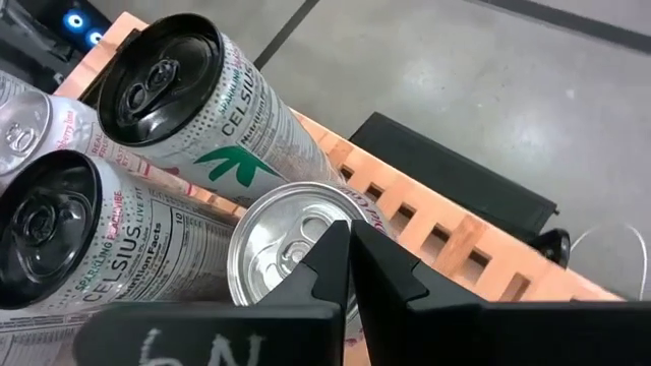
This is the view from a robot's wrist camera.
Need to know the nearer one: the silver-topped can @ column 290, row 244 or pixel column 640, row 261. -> the silver-topped can @ column 290, row 244
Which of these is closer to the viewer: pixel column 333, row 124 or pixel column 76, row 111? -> pixel column 76, row 111
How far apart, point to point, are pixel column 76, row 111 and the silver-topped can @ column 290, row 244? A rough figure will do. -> 0.17 m
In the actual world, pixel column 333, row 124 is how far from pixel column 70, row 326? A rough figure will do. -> 1.30 m
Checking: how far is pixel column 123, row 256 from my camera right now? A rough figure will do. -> 0.11 m
